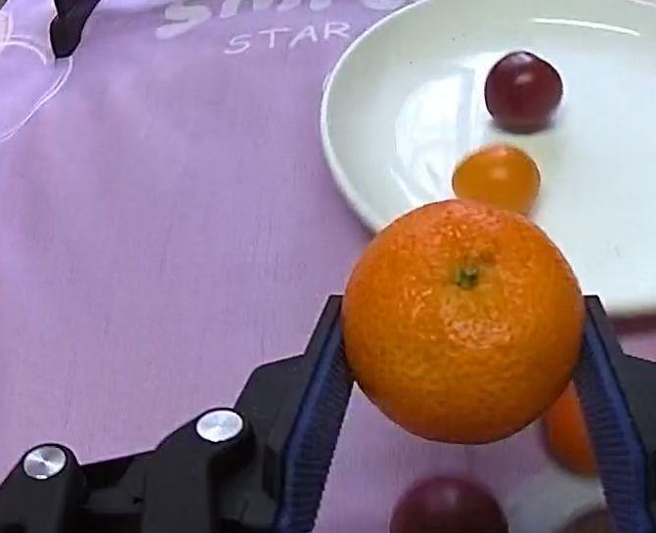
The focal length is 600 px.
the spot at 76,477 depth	3.2 inches
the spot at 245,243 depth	11.5 inches
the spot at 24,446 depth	9.6 inches
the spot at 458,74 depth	13.3 inches
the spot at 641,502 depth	2.7 inches
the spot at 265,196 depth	12.2 inches
